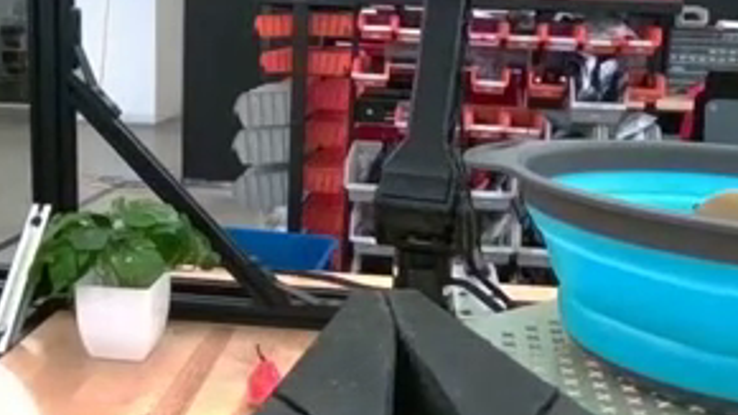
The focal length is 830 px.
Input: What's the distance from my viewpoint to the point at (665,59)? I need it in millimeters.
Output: In this image, the depth of the point at (665,59) is roughly 2363 millimeters.
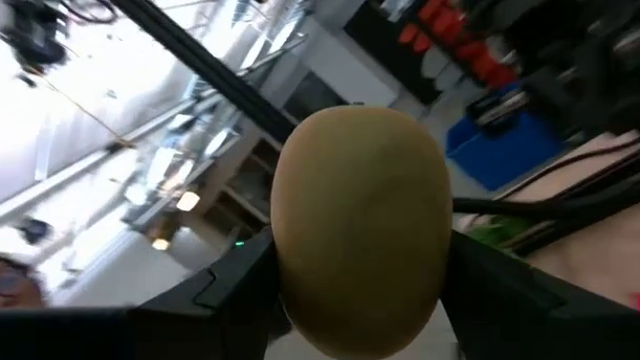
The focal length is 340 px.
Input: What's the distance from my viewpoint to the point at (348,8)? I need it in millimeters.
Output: In this image, the depth of the point at (348,8) is roughly 4781 millimeters.
